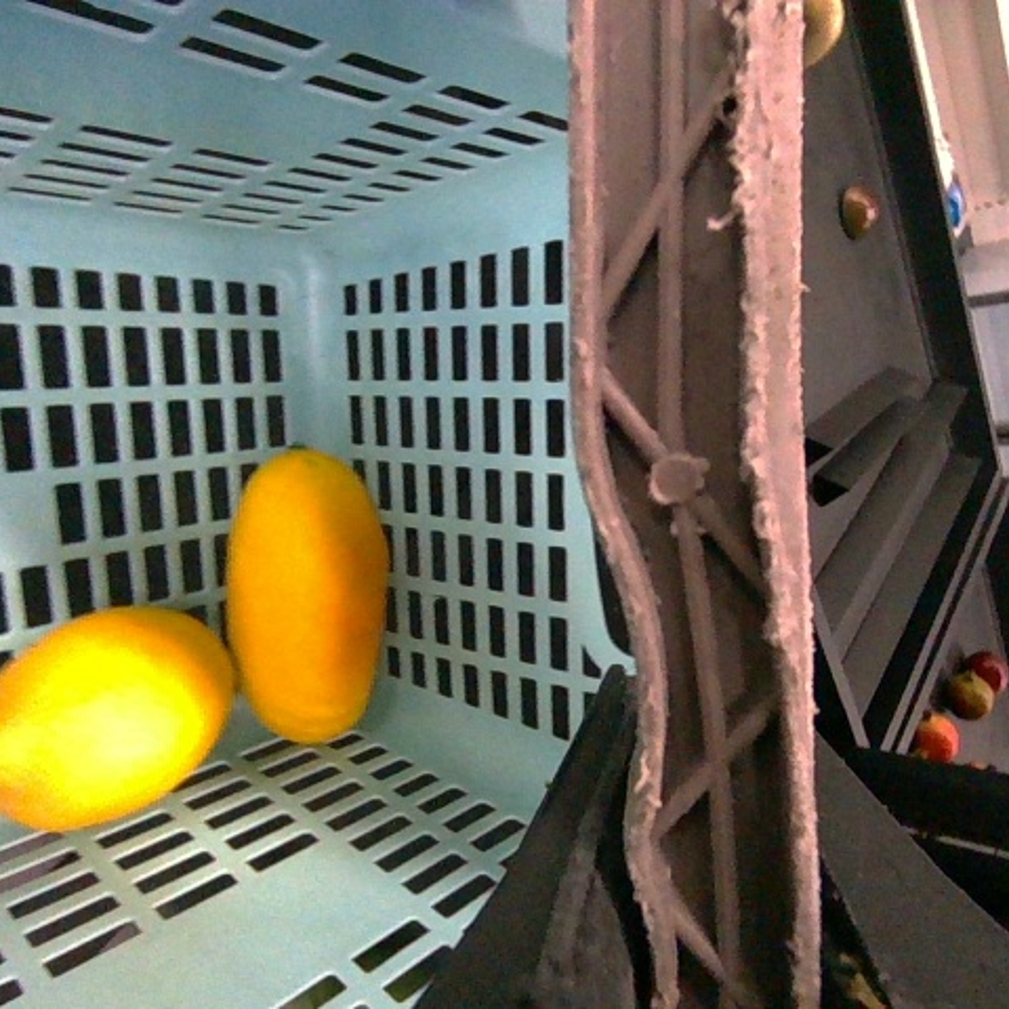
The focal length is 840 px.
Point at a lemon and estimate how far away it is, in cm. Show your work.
Location: (101, 717)
Opposite edges: (41, 637), (157, 799)
Apparent size = √((157 − 41)² + (799 − 637)²) = 199 px
Real size ≈ 6.6 cm
Distance from the camera = focal length × real size / apparent size = 840 × 6.6 / 199 = 27.9 cm
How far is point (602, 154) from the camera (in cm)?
6.8
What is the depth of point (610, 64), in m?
0.067
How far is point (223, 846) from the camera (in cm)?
27.2
